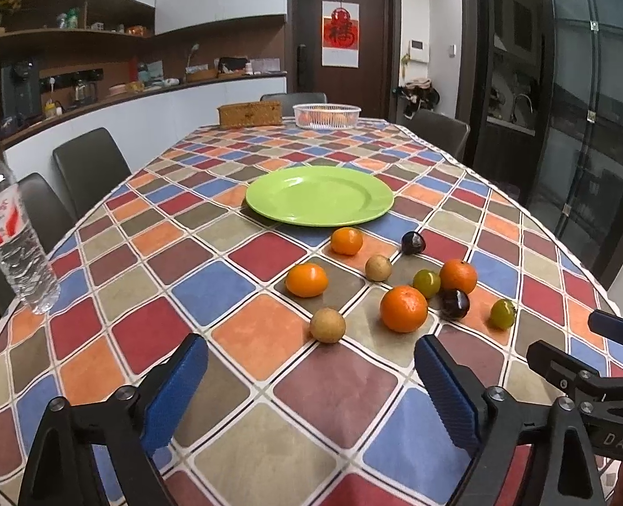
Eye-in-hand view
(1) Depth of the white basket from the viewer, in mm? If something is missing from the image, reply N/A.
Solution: ~906 millimetres.
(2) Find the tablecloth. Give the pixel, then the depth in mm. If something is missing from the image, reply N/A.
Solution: column 242, row 342, 210 millimetres
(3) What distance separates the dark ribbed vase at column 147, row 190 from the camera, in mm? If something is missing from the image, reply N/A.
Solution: N/A
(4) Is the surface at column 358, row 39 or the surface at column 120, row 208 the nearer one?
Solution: The surface at column 120, row 208.
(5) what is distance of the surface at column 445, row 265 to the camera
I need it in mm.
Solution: ~250 millimetres.
